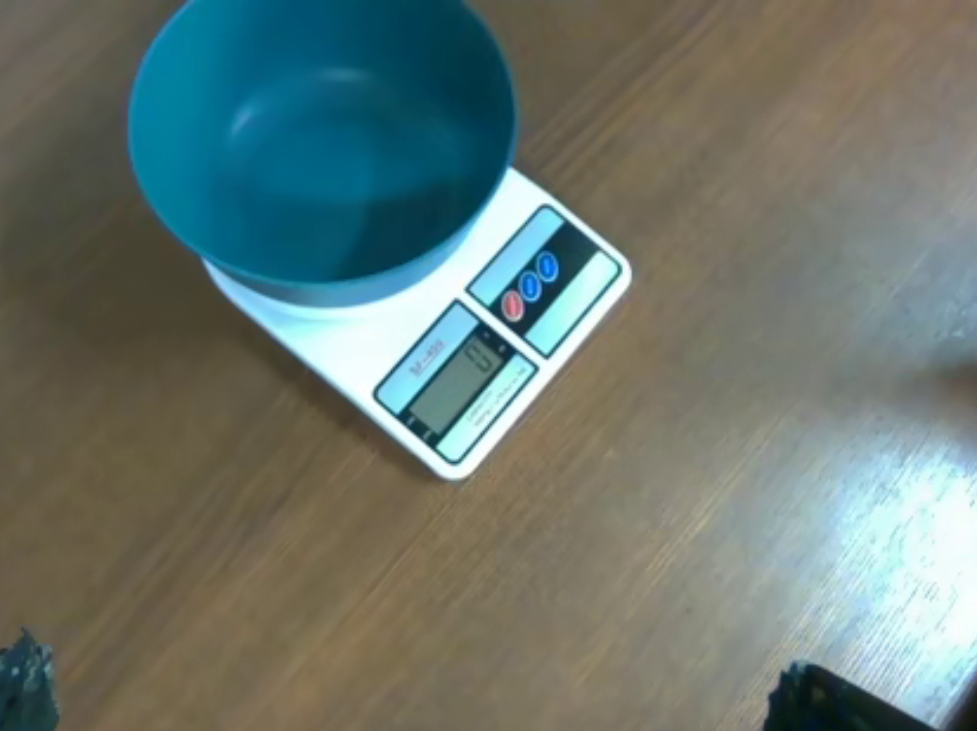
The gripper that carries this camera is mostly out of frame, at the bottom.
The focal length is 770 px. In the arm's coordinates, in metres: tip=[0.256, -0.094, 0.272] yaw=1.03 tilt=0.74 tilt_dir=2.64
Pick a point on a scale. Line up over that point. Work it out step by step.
Scale: at (445, 353)
Where the gripper would land: (438, 666)
Gap right in the image ≈ 0.003 m
Gap up in the image ≈ 0.151 m
Image right, in the arm's axes = (cos(yaw), sin(yaw)) = (cos(1.03), sin(1.03)) = (0.515, 0.857)
Image up, in the arm's axes = (-sin(yaw), cos(yaw)) = (-0.857, 0.515)
Move = gap right × image right + gap up × image up = 0.003 × (0.515, 0.857) + 0.151 × (-0.857, 0.515) = (-0.128, 0.080) m
Target = tip + move = (0.256, -0.094) + (-0.128, 0.080) = (0.128, -0.014) m
Distance to move = √((-0.128)² + 0.080²) = 0.151 m
Lined up already (within 0.02 m)? 0.151 ≥ 0.02, so no
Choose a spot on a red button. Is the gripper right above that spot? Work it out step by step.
Red button: at (512, 306)
Where the gripper would land: (438, 666)
Gap right in the image ≈ 0.037 m
Gap up in the image ≈ 0.177 m
Image right, in the arm's axes = (cos(yaw), sin(yaw)) = (cos(1.03), sin(1.03)) = (0.515, 0.857)
Image up, in the arm's axes = (-sin(yaw), cos(yaw)) = (-0.857, 0.515)
Move = gap right × image right + gap up × image up = 0.037 × (0.515, 0.857) + 0.177 × (-0.857, 0.515) = (-0.133, 0.123) m
Target = tip + move = (0.256, -0.094) + (-0.133, 0.123) = (0.123, 0.029) m
Distance to move = √((-0.133)² + 0.123²) = 0.181 m
Lined up (within 0.02 m)? 0.181 ≥ 0.02, so no
